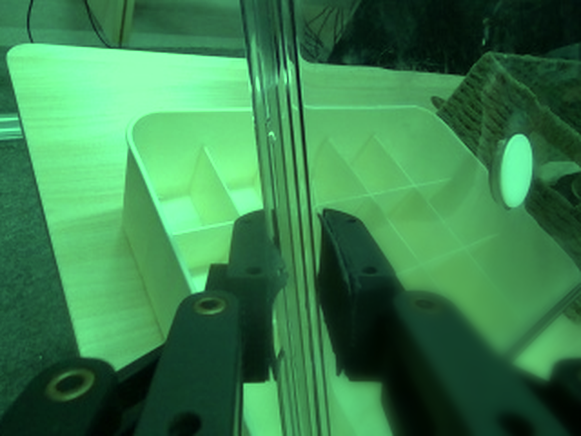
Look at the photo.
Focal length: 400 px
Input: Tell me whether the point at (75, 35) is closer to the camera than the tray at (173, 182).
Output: no
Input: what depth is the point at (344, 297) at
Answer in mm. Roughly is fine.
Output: approx. 81 mm
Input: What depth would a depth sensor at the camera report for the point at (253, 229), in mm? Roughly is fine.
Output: approx. 96 mm
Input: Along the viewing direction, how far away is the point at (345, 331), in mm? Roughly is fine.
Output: approx. 81 mm
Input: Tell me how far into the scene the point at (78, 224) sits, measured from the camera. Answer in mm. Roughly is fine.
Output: approx. 239 mm
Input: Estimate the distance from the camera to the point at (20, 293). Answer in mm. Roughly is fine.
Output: approx. 772 mm
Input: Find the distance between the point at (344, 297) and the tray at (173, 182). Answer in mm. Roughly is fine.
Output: approx. 215 mm
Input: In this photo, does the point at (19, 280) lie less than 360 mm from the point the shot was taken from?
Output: no
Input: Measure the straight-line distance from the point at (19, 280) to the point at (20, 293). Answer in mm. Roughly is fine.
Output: approx. 30 mm
